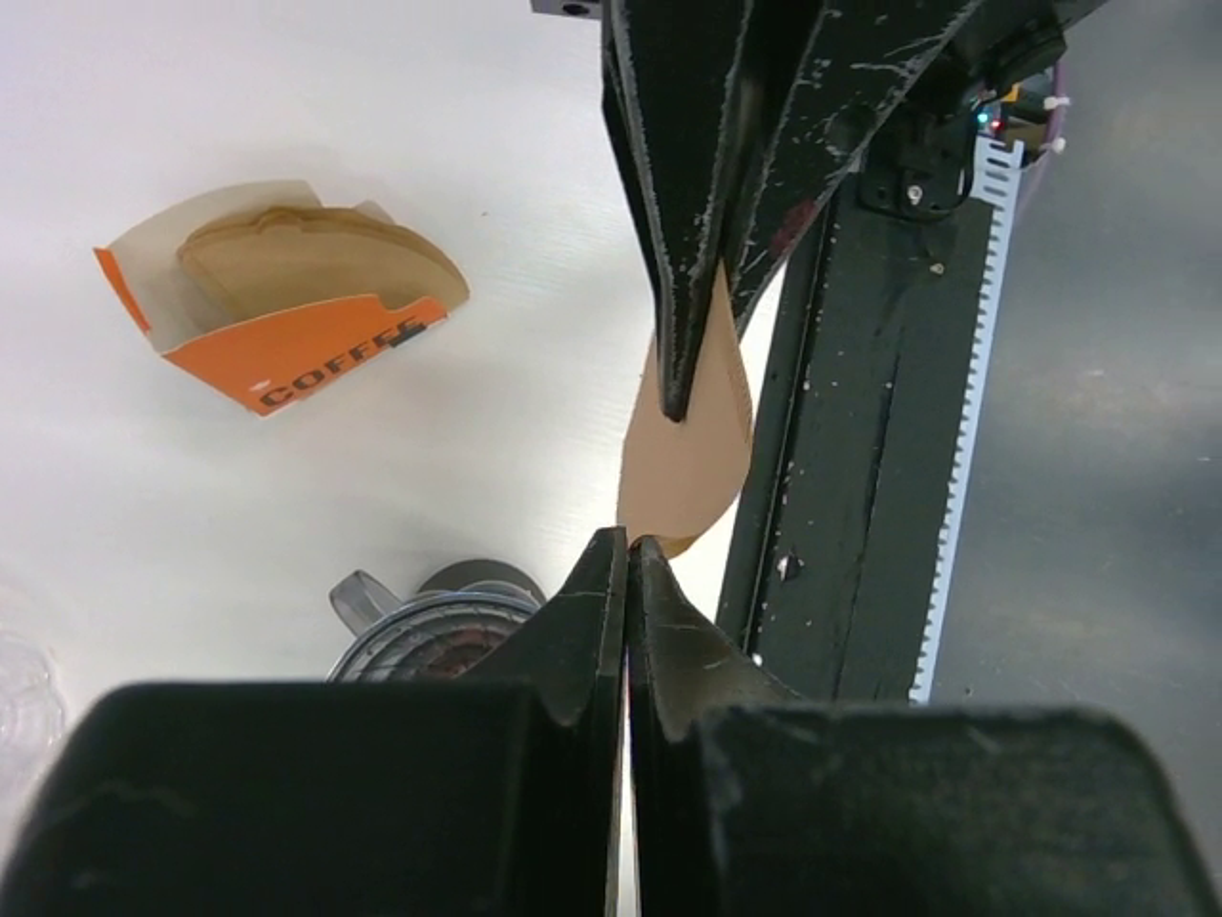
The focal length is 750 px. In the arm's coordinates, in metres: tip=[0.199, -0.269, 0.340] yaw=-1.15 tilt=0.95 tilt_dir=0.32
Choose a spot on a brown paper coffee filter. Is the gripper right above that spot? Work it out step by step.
Brown paper coffee filter: pixel (686, 459)
Spot straight below the gripper: (559, 527)
Offset right in the image ≈ 0.016 m
Offset up in the image ≈ 0.021 m
Image right, in the arm's axes = (cos(yaw), sin(yaw)) = (cos(-1.15), sin(-1.15)) = (0.408, -0.913)
Image up, in the arm's axes = (-sin(yaw), cos(yaw)) = (0.913, 0.408)
Move = offset right × image right + offset up × image up = 0.016 × (0.408, -0.913) + 0.021 × (0.913, 0.408) = (0.026, -0.006) m
Target = tip + move = (0.199, -0.269) + (0.026, -0.006) = (0.225, -0.275) m
Length of the move = √(0.026² + (-0.006)²) = 0.027 m
Lined up (within 0.02 m)? 0.027 ≥ 0.02, so no
